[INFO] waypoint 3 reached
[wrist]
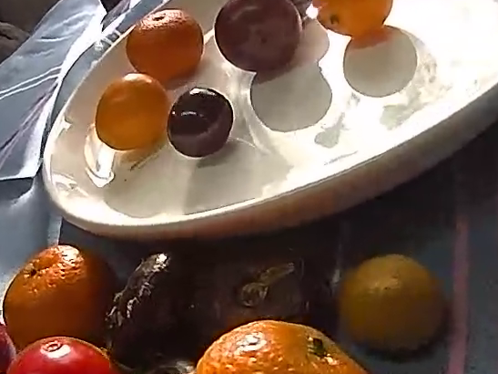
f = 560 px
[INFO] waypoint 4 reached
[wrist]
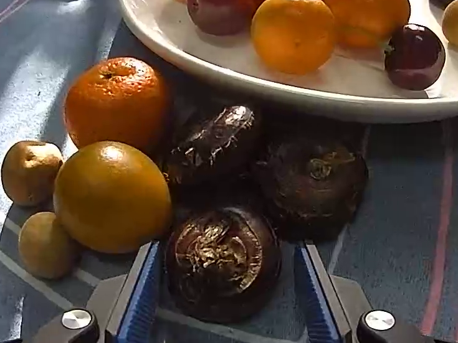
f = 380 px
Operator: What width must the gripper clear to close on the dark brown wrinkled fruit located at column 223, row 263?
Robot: Approximately 3.6 cm.
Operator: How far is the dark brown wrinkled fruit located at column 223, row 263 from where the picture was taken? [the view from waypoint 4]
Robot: I'd estimate 10.8 cm.
